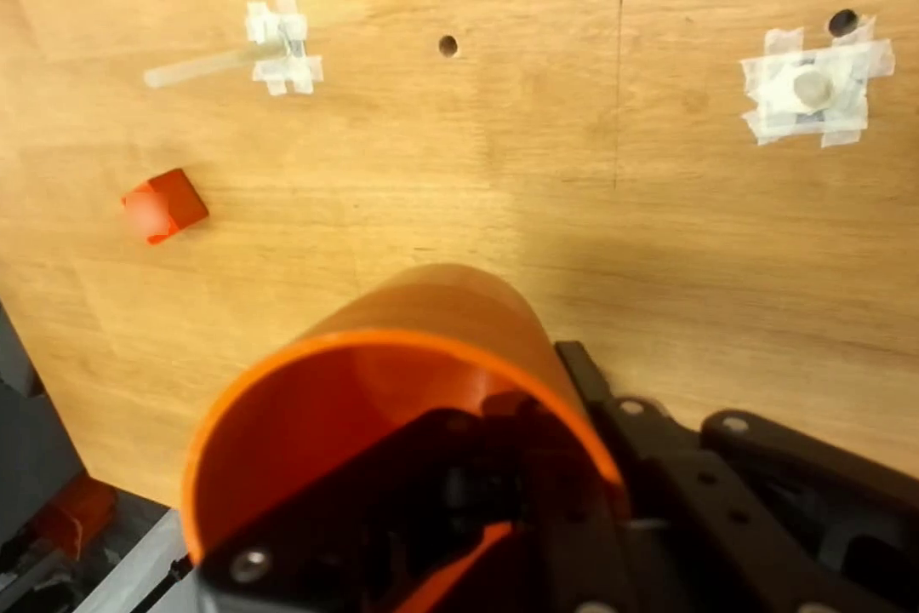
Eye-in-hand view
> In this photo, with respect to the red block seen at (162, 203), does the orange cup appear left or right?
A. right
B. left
A. right
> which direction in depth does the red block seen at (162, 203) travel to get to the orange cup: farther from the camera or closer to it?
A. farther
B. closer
B. closer
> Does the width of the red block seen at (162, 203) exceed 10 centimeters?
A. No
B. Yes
A. No
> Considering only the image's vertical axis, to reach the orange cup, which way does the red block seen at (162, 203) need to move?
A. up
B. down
B. down
